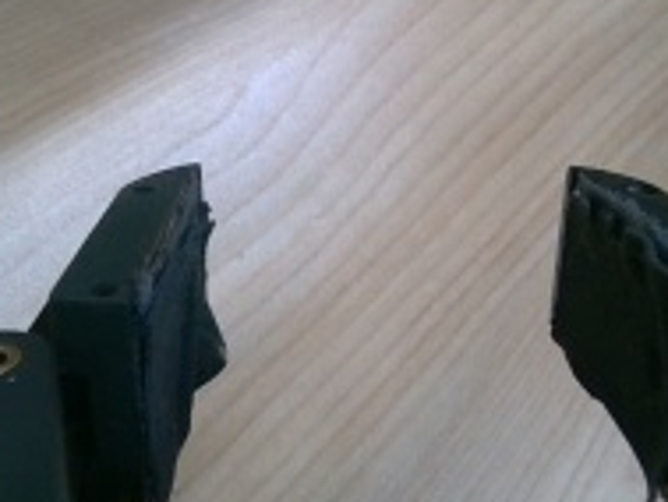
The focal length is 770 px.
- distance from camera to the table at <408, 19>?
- roughly 201 millimetres
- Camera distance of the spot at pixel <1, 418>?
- roughly 63 millimetres
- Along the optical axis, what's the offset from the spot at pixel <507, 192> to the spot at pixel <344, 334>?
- roughly -27 millimetres
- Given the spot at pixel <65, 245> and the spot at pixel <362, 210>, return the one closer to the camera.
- the spot at pixel <65, 245>
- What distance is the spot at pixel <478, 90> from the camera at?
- roughly 202 millimetres
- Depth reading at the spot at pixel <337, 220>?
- roughly 176 millimetres
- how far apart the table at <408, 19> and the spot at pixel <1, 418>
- roughly 164 millimetres
